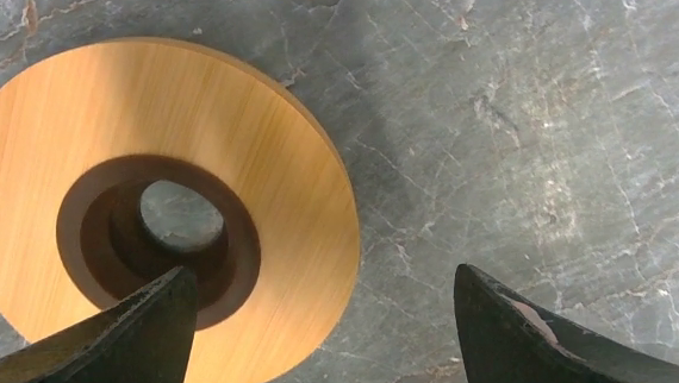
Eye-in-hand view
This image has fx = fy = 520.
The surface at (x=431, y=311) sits 8 in from the camera.
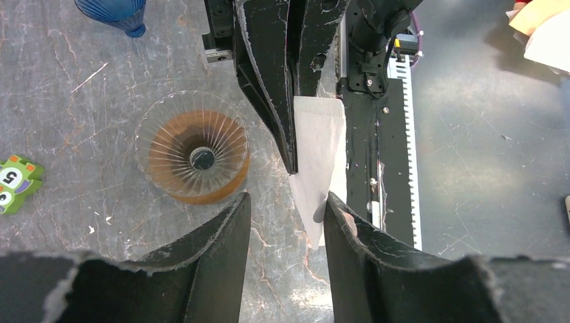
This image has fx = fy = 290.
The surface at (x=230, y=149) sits 11 in from the camera.
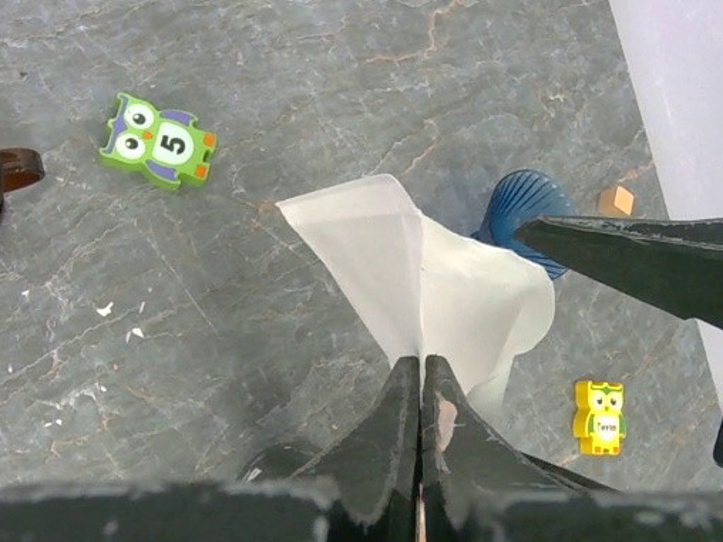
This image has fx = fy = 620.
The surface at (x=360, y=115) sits 21 in from the camera.
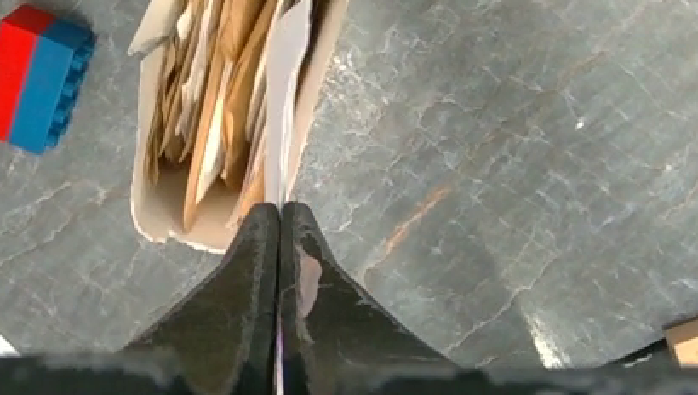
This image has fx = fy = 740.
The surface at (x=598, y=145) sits 16 in from the camera.
